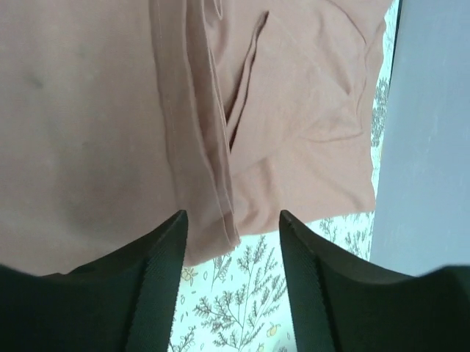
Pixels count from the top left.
What's the remaining forward stroke to the pink cloth at column 224, row 110?
[a] 9 centimetres
[b] 5 centimetres
a
